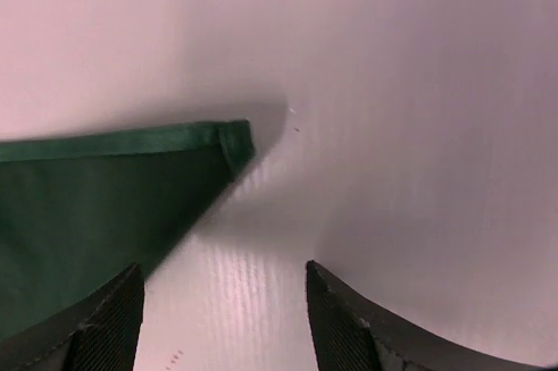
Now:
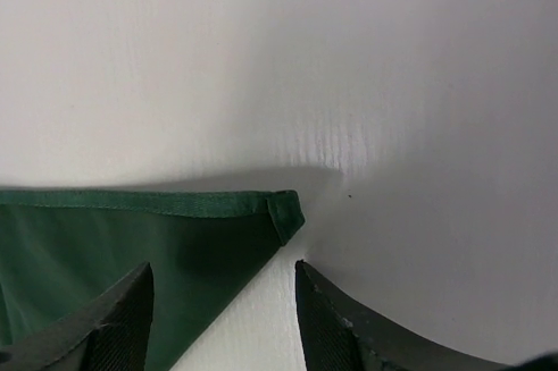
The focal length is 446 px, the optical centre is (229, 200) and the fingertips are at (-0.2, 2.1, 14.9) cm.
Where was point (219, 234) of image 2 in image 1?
[165, 172]
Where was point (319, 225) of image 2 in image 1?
[271, 157]
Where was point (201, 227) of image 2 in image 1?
[145, 166]
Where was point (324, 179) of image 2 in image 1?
[276, 106]
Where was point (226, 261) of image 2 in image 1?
[172, 201]
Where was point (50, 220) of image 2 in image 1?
out of view
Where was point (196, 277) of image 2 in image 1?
[140, 219]
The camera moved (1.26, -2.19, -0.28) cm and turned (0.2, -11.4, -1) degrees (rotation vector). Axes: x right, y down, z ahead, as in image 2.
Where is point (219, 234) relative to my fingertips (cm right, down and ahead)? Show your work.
Same point in image 1: (165, 172)
Lens distortion: small
Without the rotation = (165, 172) rotated by (-0.2, 11.4, 1) degrees = (255, 173)
Shift in y = 173 - 234 = -61 px
Pixels from centre = 173 - 200 = -27 px
Depth = (focal length * move down - pixels from centre * move ahead) / shift = (446 * (-2.19) - (-27) * (-0.28)) / (-61) = (-976.74 - 7.56) / (-61) = -984.3 / (-61) = 16.1 cm
Right of the camera = (x - centre x) * depth / focal length = (219 - 229) * 16.1 / 446 = -0.4 cm
Down from the camera = (y - centre y) * depth / focal length = (234 - 200) * 16.1 / 446 = 1.2 cm
Offset = (right, down, depth) - fingertips = (-0.4, 1.2, 16.1) - (-0.2, 2.1, 14.9) = (-0.2, -0.9, 1.2) cm
Would closing now pinch that exact spot? maybe
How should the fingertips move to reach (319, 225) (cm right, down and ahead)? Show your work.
Same point in image 1: (271, 157)
Lens distortion: small
Without the rotation = (271, 157) rotated by (-0.2, 11.4, 1) degrees = (364, 158)
Shift in y = 158 - 225 = -67 px
Pixels from centre = 158 - 200 = -42 px
Depth = (focal length * move down - pixels from centre * move ahead) / shift = (446 * (-2.19) - (-42) * (-0.28)) / (-67) = (-976.74 - 11.76) / (-67) = -988.5 / (-67) = 14.8 cm
Right of the camera = (x - centre x) * depth / focal length = (319 - 229) * 14.8 / 446 = 3.0 cm
Down from the camera = (y - centre y) * depth / focal length = (225 - 200) * 14.8 / 446 = 0.8 cm
Offset = (right, down, depth) - fingertips = (3.0, 0.8, 14.8) - (-0.2, 2.1, 14.9) = (3.2, -1.3, -0.1) cm
Would closing now pinch that exact spot? maybe
